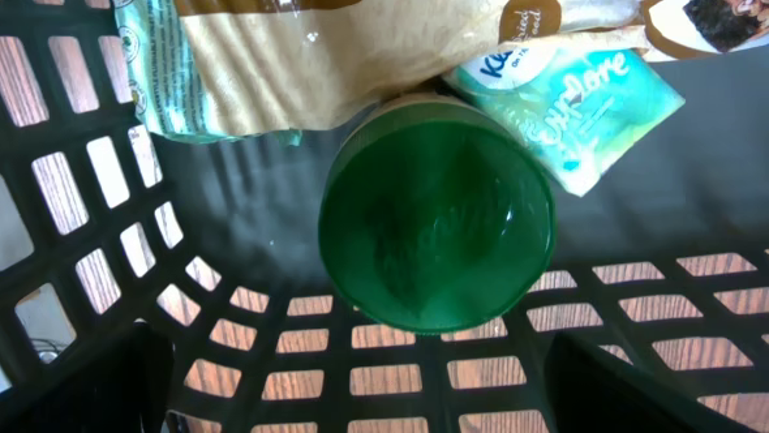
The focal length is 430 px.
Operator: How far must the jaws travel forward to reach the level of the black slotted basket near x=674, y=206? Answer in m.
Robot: Looks like 0.103 metres.
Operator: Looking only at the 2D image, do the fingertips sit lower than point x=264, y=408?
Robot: No.
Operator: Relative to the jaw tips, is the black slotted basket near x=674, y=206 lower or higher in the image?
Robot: In the image, the black slotted basket near x=674, y=206 appears higher than the jaw tips.
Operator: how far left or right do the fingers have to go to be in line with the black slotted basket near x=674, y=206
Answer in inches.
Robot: Roughly 5.9 inches right.
